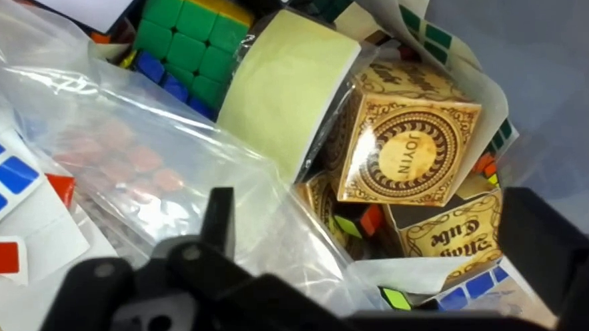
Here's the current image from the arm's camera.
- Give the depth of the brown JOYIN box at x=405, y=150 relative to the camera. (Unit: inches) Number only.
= 9.1
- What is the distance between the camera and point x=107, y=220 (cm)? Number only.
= 24.2
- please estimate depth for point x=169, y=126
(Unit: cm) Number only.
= 22.2
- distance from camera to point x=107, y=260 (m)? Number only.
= 0.109
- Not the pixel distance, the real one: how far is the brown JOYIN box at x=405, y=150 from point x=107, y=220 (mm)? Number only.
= 149
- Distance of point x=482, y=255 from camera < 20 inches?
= yep
